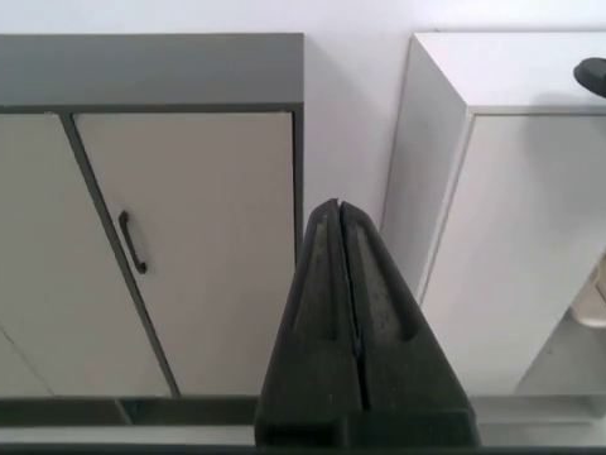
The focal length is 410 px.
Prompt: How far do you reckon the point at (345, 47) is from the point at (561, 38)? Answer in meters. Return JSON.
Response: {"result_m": 0.323}

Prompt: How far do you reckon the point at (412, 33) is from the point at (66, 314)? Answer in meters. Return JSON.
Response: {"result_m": 0.707}

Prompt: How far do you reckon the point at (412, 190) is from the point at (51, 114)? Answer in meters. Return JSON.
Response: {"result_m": 0.494}

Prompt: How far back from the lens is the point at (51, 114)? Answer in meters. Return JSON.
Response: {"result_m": 0.452}

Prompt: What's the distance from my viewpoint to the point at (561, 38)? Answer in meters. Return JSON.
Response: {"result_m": 0.625}

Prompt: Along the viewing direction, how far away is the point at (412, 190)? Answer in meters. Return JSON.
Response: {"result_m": 0.659}

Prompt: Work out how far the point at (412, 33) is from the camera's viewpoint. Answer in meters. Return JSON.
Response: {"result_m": 0.657}

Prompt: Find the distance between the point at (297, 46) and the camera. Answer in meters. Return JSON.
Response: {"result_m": 0.593}

